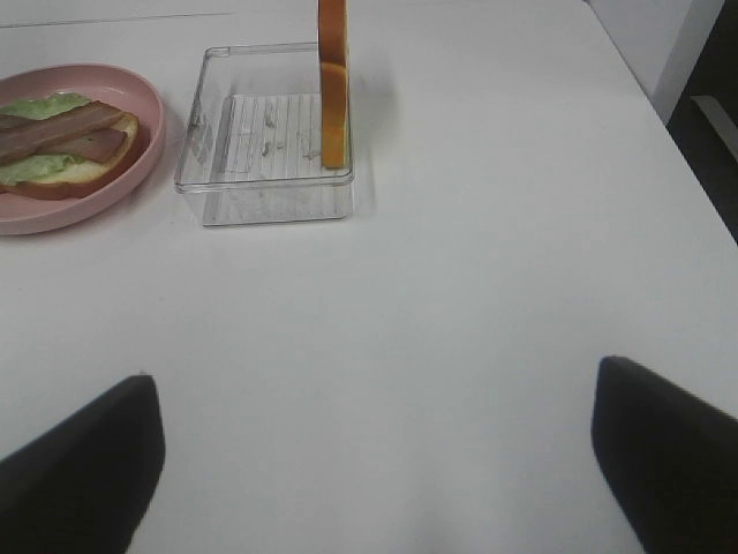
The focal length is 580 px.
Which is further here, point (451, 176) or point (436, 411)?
point (451, 176)

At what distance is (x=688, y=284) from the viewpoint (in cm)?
40.7

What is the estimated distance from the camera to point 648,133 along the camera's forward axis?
51.3 cm

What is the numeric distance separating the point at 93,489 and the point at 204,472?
0.26 metres

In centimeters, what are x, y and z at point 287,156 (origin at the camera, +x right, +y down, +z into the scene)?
(-7.2, -8.8, 50.7)

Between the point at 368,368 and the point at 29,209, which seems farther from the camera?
the point at 29,209

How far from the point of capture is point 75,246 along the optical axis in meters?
0.45

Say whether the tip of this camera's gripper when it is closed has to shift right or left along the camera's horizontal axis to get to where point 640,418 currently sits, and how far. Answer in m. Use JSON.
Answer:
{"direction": "right", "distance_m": 0.048}

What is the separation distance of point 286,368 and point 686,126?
68.79 inches

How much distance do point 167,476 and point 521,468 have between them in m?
0.20

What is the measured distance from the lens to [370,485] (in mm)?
323

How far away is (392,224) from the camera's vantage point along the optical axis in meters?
0.45

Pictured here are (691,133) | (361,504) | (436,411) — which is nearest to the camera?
(361,504)

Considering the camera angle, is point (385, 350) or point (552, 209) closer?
point (385, 350)

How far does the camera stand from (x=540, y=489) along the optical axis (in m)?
0.32

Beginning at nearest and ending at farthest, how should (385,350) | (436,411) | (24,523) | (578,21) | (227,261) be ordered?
(24,523) < (436,411) < (385,350) < (227,261) < (578,21)

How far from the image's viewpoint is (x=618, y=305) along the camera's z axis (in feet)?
1.30

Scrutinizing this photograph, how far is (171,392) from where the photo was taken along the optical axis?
36.4 centimetres

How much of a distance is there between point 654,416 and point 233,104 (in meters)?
0.52

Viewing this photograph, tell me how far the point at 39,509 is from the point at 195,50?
2.063 feet

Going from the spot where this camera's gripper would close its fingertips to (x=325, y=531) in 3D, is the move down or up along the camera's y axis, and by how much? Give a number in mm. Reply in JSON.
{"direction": "down", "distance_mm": 114}

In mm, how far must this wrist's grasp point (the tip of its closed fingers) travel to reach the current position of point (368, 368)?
253

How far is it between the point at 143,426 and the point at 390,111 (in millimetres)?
472

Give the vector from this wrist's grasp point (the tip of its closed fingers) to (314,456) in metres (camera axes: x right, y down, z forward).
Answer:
(-0.032, 0.084, 0.214)

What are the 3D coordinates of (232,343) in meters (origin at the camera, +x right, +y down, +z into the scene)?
(-0.091, 0.058, 0.386)

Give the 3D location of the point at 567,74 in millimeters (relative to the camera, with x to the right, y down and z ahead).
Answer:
(196, -180, 574)

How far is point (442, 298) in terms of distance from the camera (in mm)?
405
